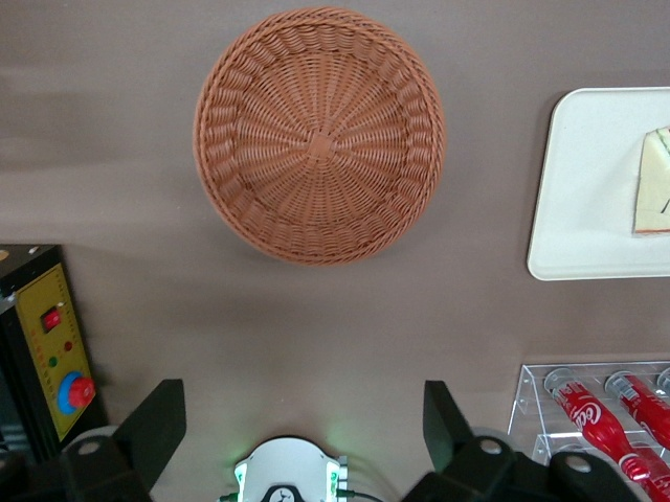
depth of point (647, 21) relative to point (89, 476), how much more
393 mm
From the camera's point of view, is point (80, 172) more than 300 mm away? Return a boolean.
True
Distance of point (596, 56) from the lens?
499 mm
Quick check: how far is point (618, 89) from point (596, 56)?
51 mm
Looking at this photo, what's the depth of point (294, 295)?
610 mm
